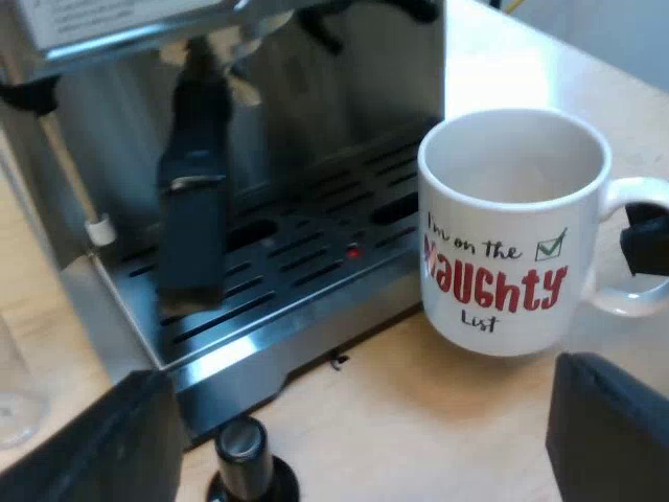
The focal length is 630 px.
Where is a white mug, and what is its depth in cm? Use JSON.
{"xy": [512, 230], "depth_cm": 25.6}
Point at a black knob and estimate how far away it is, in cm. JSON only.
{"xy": [243, 452], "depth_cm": 28.9}
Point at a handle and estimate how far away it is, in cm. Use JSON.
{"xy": [618, 301], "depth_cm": 31.6}
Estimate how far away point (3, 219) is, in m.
0.51
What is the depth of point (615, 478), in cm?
9.6
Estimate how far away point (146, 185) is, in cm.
38.6
